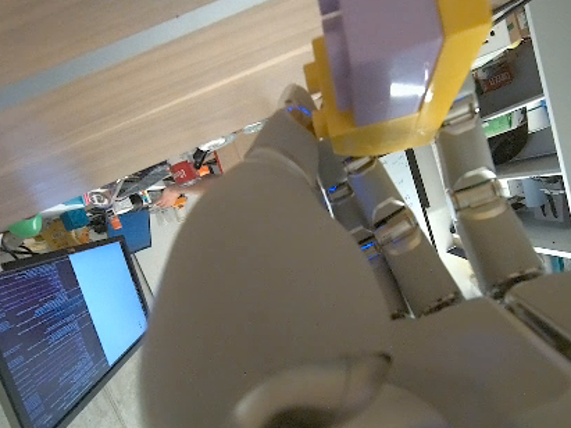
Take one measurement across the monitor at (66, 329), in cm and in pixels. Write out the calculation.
Actual size ≈ 36.4 cm
Edges: (35, 258), (94, 394)
Apparent size = √((94 − 35)² + (394 − 258)²) = 148 px
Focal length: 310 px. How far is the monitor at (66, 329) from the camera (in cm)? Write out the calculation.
Depth = focal length × actual size / apparent size = 310 × 36.4 / 148 = 76.2 cm
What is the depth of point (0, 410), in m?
1.024
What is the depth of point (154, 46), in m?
0.194
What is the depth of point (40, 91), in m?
0.191
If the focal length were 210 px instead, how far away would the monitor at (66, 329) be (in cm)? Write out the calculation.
Depth = focal length × actual size / apparent size = 210 × 36.4 / 148 = 51.6 cm
